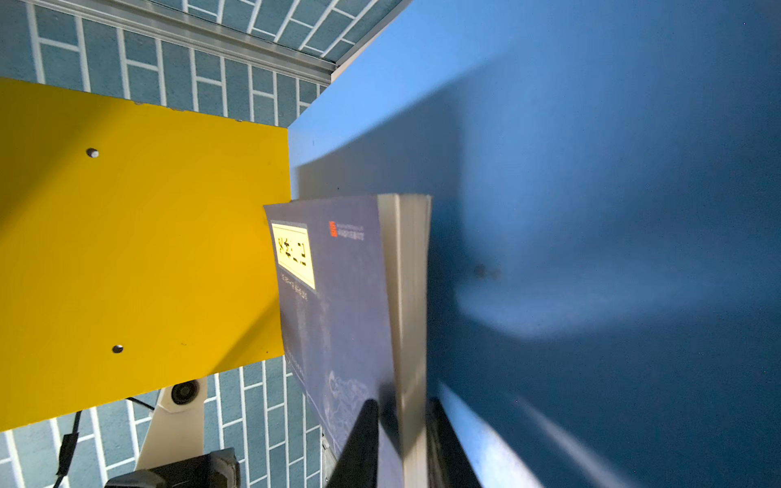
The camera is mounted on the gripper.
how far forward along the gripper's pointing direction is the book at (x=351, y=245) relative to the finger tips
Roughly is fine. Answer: Around 0.03 meters forward.
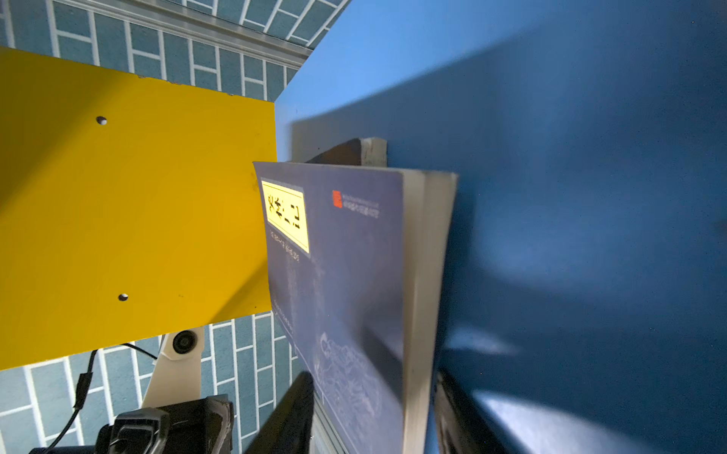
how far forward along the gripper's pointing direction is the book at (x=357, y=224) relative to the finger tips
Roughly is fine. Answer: Around 0.02 meters forward.
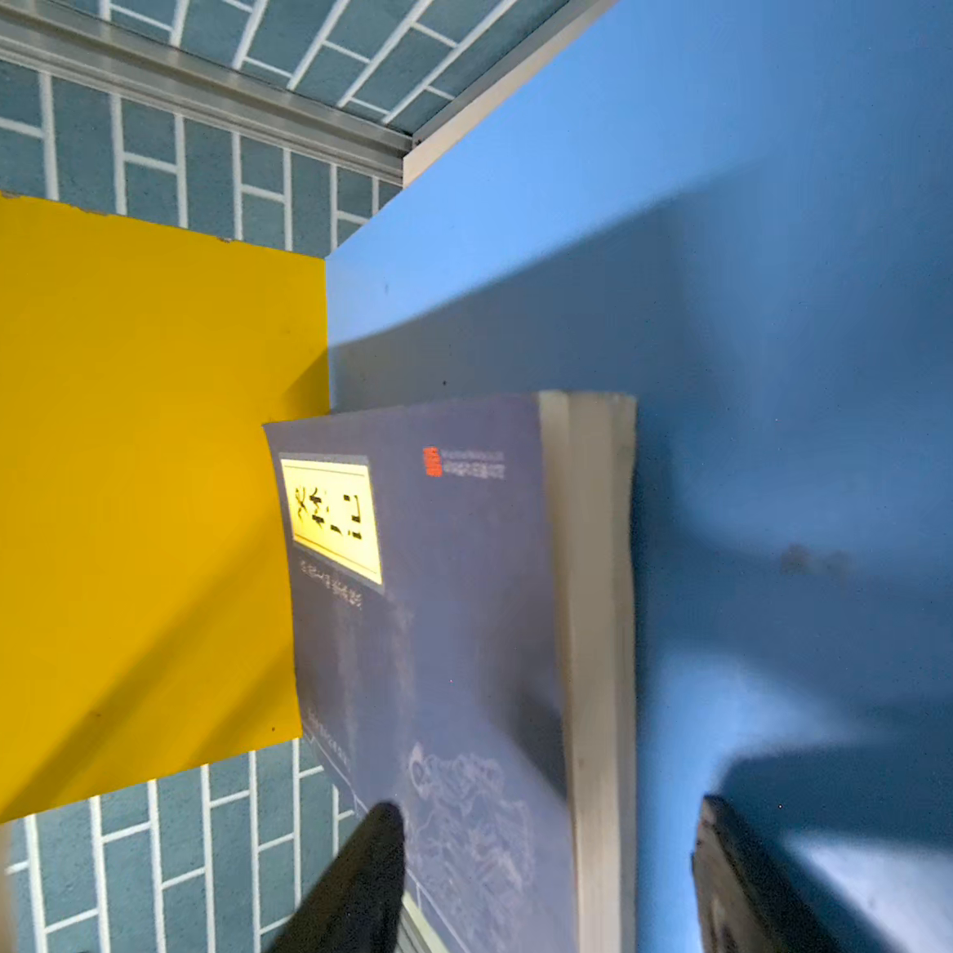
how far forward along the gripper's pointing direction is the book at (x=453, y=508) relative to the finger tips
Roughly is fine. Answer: Around 0.04 meters forward.
